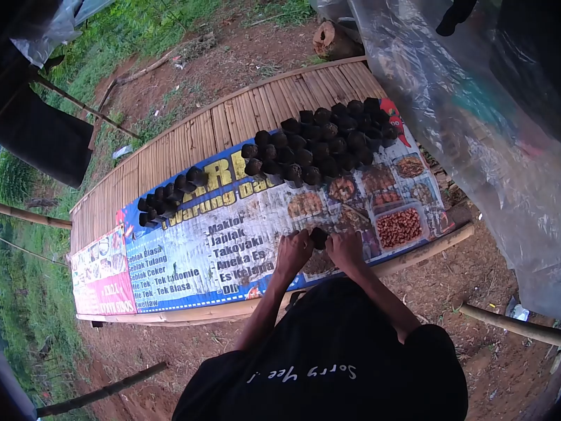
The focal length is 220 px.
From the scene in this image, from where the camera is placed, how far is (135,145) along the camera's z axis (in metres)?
2.41

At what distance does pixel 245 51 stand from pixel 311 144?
2749 millimetres

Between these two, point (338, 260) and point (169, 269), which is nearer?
point (338, 260)

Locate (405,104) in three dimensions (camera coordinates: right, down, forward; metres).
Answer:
(0.574, -0.494, 0.782)

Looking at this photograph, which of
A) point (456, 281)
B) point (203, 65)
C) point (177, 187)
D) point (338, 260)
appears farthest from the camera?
point (203, 65)

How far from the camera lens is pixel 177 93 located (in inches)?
99.71

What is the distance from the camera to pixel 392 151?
0.66 metres

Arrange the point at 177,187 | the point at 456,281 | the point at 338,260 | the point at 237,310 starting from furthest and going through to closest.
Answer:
the point at 456,281, the point at 177,187, the point at 237,310, the point at 338,260

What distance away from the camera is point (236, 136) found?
2.705 ft

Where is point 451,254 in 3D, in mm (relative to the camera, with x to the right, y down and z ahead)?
(1250, 322, 1181)

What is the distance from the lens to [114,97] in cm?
388.6

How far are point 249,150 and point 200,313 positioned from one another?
639 millimetres

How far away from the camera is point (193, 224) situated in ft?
2.60

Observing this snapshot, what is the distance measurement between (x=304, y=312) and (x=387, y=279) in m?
1.12

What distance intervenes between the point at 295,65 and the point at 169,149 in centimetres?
178.5

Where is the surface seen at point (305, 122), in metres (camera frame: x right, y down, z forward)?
(0.082, -0.297, 0.684)

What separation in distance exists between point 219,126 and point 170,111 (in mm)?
2241

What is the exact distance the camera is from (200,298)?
733 mm

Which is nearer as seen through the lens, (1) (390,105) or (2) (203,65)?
(1) (390,105)

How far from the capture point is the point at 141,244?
861 millimetres

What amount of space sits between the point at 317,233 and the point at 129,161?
3.753 feet

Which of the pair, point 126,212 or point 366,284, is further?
point 126,212

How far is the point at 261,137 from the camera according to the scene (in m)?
0.71
